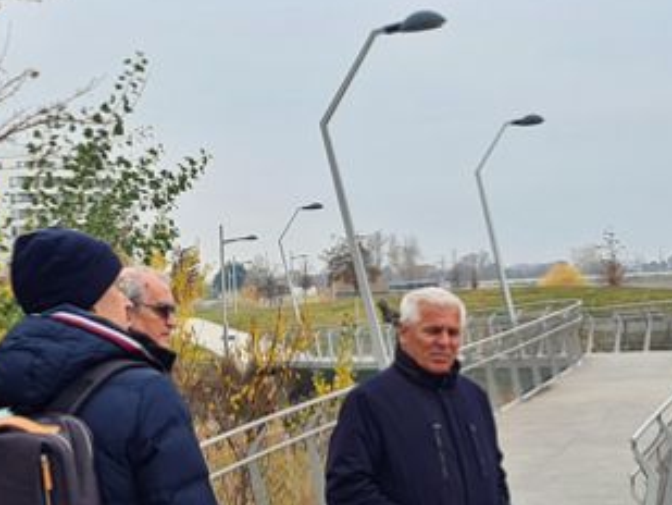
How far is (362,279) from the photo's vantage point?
83.8 feet

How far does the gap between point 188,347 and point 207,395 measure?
37.8 inches

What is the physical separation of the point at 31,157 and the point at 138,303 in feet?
53.4

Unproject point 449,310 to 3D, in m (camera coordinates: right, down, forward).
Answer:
(0.32, 0.16, 6.18)

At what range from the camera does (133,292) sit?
15.7ft

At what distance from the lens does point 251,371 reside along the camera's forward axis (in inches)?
942

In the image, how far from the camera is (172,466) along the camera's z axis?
4241mm

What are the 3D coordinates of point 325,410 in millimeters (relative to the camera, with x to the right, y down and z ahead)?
(-104, 1413, 19617)

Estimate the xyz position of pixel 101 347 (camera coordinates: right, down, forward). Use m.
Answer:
(-0.47, 0.19, 4.33)

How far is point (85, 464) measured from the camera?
414 cm

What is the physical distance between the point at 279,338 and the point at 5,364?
19214mm

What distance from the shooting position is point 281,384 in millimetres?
25449

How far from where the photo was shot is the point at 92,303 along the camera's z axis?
4.43m

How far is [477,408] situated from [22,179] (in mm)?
16243

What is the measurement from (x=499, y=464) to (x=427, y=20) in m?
16.8

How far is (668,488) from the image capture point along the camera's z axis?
14.9 metres

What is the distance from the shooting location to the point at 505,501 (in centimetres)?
650
